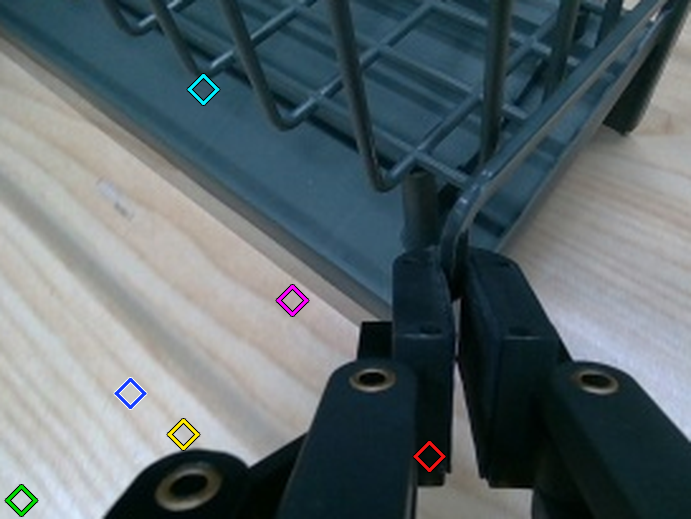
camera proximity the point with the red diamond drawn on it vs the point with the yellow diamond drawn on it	The point with the red diamond drawn on it.
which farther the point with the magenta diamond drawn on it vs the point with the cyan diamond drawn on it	The point with the cyan diamond drawn on it.
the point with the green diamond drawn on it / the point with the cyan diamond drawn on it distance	0.118 m.
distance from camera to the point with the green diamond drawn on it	0.134 m.
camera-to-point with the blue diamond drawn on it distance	0.143 m.
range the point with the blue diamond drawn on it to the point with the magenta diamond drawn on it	0.046 m.
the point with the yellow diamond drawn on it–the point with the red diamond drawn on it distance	0.080 m.
